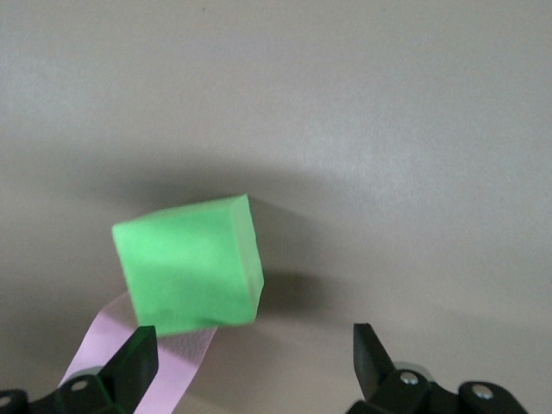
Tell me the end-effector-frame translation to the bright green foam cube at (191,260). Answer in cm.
2.9 to the left; 3.7 up; 0.7 back

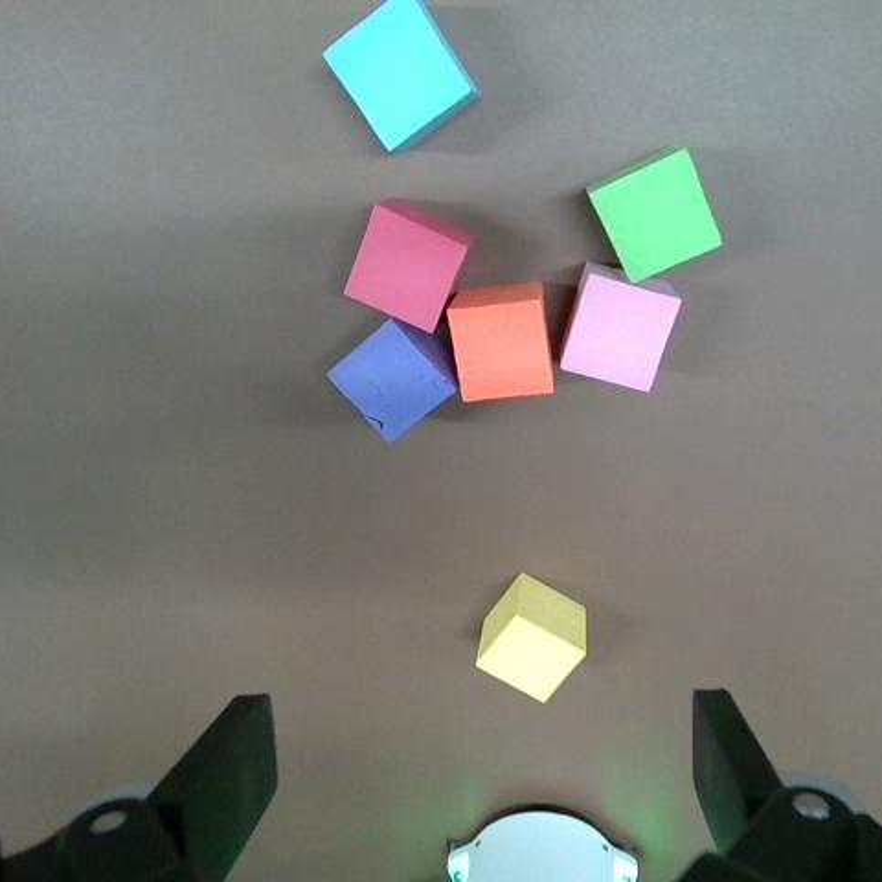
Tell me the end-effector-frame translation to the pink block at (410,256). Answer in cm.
5.9 to the left; 14.1 up; 28.2 forward

